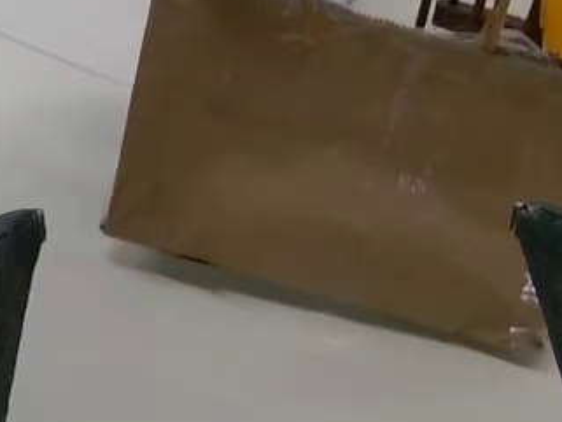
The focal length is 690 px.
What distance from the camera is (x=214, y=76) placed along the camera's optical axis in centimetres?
28.9

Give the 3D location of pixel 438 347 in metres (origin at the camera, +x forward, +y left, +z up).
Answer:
(0.321, -0.069, -0.061)

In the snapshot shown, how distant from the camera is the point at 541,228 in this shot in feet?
0.335

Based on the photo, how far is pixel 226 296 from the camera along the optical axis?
32.5 centimetres

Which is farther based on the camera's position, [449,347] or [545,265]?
[449,347]

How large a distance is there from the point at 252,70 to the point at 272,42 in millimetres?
14

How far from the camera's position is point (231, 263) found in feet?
1.040

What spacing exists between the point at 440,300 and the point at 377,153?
0.235ft

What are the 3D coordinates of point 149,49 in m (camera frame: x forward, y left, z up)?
(0.286, 0.056, 0.069)

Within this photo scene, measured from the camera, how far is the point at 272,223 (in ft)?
1.011

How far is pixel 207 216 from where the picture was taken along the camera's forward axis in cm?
31.0

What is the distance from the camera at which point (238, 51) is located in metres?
0.285

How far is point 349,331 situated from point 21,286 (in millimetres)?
242

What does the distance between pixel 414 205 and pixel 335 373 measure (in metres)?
0.079

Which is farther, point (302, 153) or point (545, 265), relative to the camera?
point (302, 153)

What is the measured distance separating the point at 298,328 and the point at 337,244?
43mm

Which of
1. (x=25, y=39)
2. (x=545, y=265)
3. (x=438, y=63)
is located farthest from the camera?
(x=25, y=39)

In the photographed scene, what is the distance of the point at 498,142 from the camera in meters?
0.291

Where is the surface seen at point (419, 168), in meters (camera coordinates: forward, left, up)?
(0.298, -0.057, 0.018)

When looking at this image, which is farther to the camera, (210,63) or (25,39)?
(25,39)

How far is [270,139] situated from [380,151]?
0.154 ft

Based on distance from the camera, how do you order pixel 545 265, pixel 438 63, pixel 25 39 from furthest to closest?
pixel 25 39, pixel 438 63, pixel 545 265

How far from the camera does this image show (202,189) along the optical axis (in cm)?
30.7
